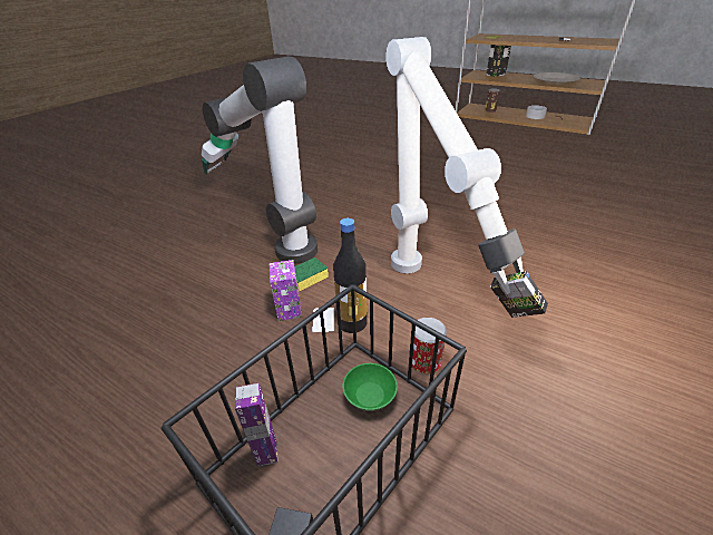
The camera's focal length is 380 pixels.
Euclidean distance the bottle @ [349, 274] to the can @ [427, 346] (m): 0.226
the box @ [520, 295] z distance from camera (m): 0.734
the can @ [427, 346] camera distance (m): 0.802
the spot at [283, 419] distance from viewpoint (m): 0.783
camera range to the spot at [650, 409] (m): 0.776
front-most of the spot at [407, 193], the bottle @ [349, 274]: bottle @ [349, 274]
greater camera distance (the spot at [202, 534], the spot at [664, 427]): spot at [664, 427]
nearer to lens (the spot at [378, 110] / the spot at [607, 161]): spot at [607, 161]
